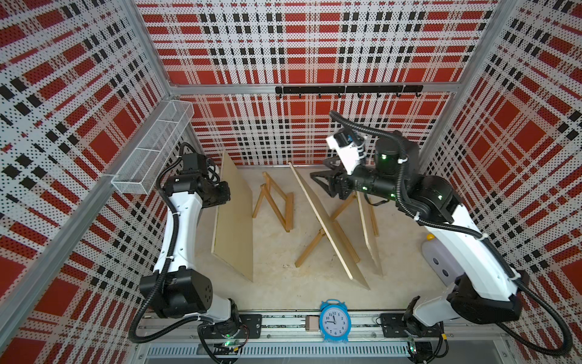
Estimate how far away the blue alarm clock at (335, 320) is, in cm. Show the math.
Physical size ≈ 10.2 cm
Edge pixels: (320, 320), (350, 320)
Size in the image = 350 - 320 = 30 px
Focal length ≈ 220 px
Depth = focal length · physical size / size in the image = 220 · 10.2 / 30 = 74.8 cm
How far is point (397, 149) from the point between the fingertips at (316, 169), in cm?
22.2
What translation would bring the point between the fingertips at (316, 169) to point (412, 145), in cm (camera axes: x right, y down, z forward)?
14.9, -2.5, -18.2
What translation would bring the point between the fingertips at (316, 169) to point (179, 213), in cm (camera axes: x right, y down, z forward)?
-29.9, 10.1, -7.9
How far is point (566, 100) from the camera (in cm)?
56.4
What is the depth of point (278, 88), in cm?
88.8
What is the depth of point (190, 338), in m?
0.728
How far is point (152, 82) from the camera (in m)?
0.838
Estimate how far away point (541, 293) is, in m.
0.629
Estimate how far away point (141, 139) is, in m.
0.727
